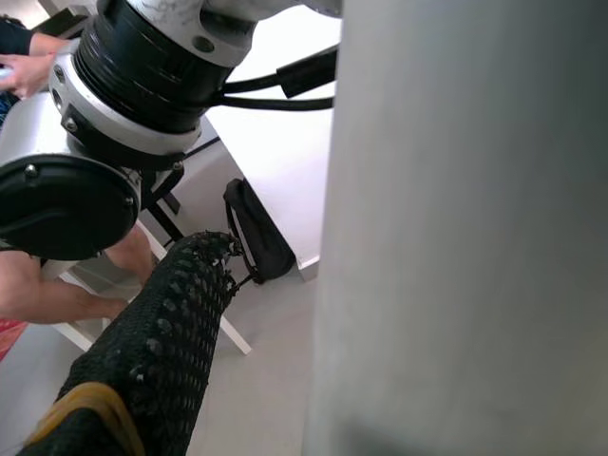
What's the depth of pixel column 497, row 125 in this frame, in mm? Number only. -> 68
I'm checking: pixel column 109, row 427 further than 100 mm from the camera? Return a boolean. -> False
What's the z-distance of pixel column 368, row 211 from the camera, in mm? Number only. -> 87
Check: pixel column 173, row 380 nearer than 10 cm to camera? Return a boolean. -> True
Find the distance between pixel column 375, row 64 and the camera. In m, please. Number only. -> 0.081
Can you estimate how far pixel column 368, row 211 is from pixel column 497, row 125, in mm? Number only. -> 31
